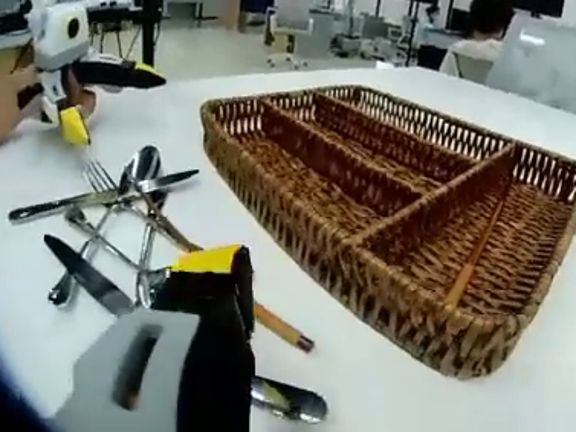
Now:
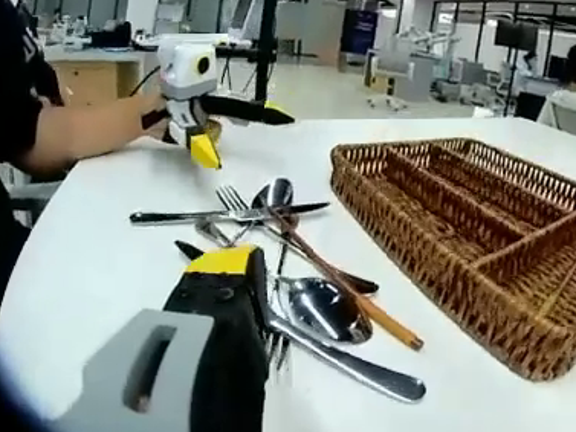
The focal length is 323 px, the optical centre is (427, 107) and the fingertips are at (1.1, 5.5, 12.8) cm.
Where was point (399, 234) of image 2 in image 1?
[269, 201]
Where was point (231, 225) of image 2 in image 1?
[97, 208]
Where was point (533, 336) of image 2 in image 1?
[449, 330]
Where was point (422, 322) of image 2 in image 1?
[308, 312]
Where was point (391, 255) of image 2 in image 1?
[267, 227]
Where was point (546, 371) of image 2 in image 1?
[476, 368]
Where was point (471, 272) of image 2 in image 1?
[354, 249]
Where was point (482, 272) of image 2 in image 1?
[369, 247]
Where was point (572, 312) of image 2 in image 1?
[495, 284]
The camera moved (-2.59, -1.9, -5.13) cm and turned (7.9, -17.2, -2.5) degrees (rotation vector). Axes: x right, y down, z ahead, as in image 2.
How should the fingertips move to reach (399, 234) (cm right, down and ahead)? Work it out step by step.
Match in image 1: (269, 201)
Lens distortion: too large to triangulate
Depth by eye ≈ 26.3 cm
Right of the camera ≈ -2.4 cm
Down from the camera ≈ 11.0 cm
From the fingertips = (right, down, depth) - fingertips = (-2.4, 11.0, 26.3) - (1.1, 5.5, 12.8) = (-3.5, 5.5, 13.5) cm
Between the fingers? no
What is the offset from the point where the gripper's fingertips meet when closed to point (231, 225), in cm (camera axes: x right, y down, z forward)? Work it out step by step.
Match in image 1: (97, 208)
Lens distortion: too large to triangulate
Depth by eye ≈ 26.0 cm
Right of the camera ≈ -19.4 cm
Down from the camera ≈ 11.7 cm
From the fingertips = (right, down, depth) - fingertips = (-19.4, 11.7, 26.0) - (1.1, 5.5, 12.8) = (-20.5, 6.2, 13.2) cm
Between the fingers? no
